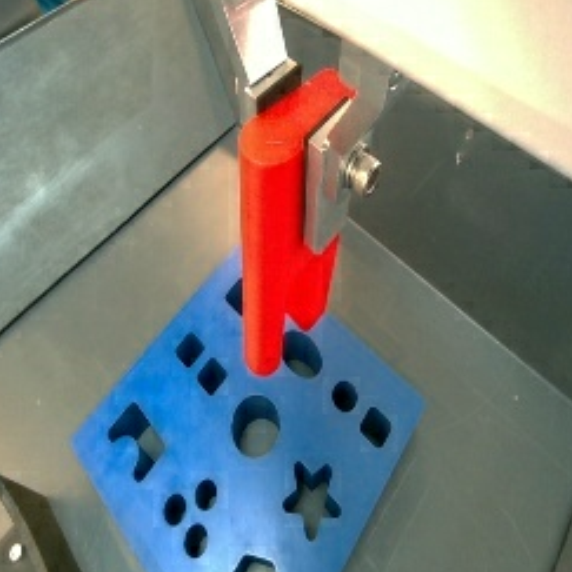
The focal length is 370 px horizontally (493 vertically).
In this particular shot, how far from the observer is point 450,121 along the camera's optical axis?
34.7 centimetres

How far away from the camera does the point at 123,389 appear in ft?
1.127

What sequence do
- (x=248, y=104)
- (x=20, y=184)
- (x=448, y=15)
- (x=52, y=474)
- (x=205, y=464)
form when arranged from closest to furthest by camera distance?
(x=448, y=15) → (x=248, y=104) → (x=205, y=464) → (x=52, y=474) → (x=20, y=184)

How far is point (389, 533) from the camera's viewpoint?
33.3cm

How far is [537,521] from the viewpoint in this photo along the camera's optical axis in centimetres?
33.5

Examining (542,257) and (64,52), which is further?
(64,52)

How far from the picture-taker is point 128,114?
1.571 ft

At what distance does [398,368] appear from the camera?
40.0 centimetres

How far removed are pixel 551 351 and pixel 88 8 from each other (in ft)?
1.926

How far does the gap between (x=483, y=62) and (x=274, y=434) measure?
33.9cm

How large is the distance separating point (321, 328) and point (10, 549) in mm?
327

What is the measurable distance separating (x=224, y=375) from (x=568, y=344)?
1.090 ft

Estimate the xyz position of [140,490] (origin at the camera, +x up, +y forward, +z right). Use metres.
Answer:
(-0.130, 0.306, -0.123)

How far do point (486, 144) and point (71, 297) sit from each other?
1.558ft

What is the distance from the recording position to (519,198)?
1.093 feet

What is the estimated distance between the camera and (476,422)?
14.69 inches

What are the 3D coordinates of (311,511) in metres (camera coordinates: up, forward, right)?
(-0.155, 0.336, 0.024)

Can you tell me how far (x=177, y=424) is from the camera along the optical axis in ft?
1.077

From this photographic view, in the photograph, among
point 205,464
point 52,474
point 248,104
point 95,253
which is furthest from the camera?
point 95,253

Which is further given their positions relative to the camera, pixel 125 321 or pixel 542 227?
pixel 125 321

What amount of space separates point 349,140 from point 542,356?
378 mm

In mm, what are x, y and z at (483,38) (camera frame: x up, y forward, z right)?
(32, 64, 34)

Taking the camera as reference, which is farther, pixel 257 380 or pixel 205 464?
pixel 257 380
